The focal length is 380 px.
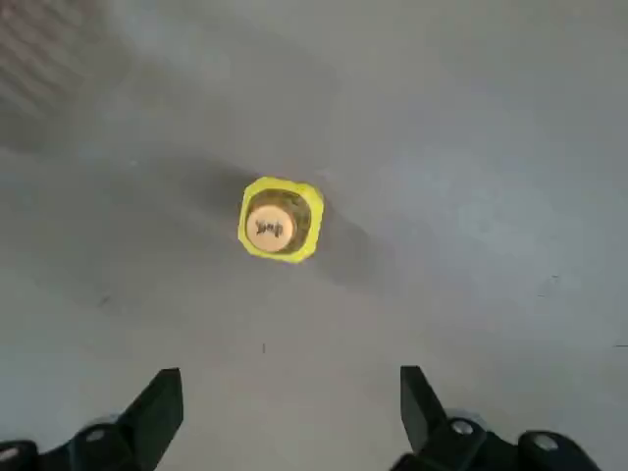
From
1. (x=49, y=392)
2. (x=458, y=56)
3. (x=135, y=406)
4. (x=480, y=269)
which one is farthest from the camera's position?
(x=49, y=392)

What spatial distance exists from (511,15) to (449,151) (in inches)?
6.29

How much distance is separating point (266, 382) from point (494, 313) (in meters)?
0.291

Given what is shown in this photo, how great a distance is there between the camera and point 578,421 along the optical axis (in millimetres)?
473

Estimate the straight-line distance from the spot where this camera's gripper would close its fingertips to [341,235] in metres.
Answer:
0.299

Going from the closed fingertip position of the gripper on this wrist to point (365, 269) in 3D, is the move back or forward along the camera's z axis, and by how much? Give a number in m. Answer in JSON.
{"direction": "forward", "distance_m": 0.296}

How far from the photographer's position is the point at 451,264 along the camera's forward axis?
44.9cm

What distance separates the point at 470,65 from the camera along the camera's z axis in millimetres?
420

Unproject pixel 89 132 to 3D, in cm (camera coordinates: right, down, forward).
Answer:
(-26.1, -12.1, 43.6)

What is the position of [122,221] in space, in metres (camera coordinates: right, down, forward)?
(-0.229, -0.019, 0.449)

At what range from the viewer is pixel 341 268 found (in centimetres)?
45.2

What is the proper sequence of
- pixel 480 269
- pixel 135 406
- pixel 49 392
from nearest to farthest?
pixel 135 406 → pixel 480 269 → pixel 49 392

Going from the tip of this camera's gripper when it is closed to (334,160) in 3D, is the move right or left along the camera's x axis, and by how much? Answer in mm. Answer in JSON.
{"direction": "right", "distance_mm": 30}

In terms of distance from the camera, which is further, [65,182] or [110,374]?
[110,374]

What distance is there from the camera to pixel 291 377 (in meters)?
0.470

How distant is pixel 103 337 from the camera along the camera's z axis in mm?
468

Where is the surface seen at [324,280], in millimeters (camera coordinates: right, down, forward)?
(11, 51, 454)

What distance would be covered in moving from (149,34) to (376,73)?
256mm

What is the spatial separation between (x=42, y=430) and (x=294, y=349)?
344 mm

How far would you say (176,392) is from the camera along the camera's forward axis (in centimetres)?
13.8

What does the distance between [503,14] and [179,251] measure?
45.4 centimetres

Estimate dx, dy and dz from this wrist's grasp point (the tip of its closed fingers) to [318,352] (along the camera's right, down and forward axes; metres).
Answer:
(0.012, 0.087, 0.310)

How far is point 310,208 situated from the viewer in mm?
277

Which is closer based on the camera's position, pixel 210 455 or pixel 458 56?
pixel 458 56

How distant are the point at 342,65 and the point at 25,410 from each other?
1.902 feet

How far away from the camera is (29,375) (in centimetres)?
47.7
